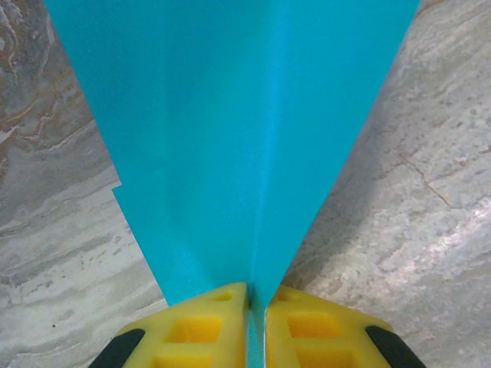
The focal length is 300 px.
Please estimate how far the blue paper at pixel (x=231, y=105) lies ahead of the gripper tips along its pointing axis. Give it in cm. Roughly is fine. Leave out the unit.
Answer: 2
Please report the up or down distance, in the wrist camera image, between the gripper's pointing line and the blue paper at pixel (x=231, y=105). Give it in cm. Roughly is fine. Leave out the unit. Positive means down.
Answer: -5
